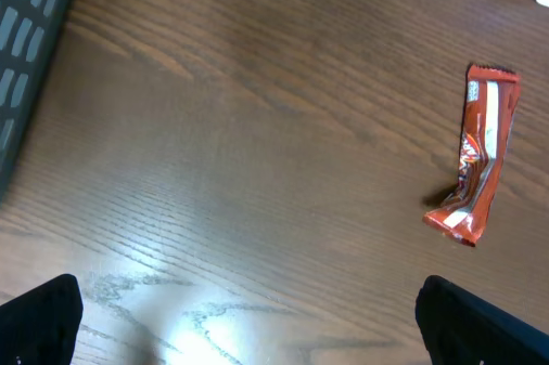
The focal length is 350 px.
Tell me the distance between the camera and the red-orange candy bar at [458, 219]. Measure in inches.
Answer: 12.5
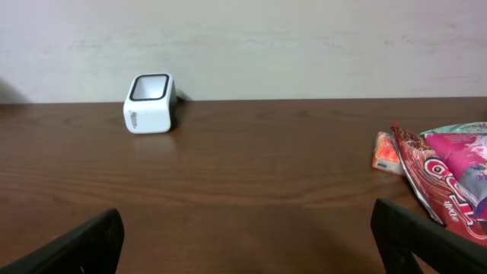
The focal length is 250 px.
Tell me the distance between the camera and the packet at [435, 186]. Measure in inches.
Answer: 11.8
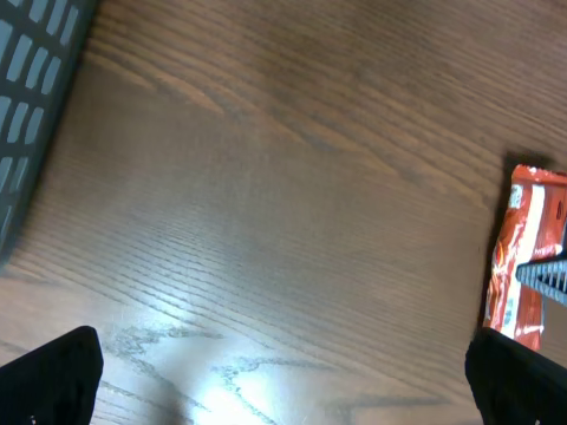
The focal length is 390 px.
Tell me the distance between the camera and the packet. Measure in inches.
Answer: 12.8
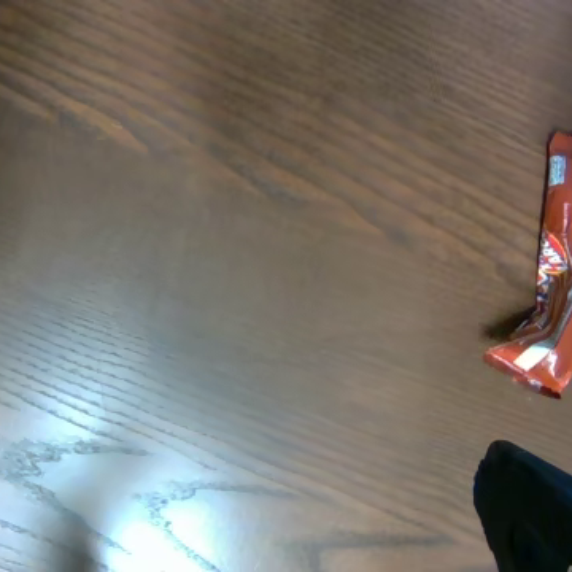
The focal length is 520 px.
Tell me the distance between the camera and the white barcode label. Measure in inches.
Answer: 13.3
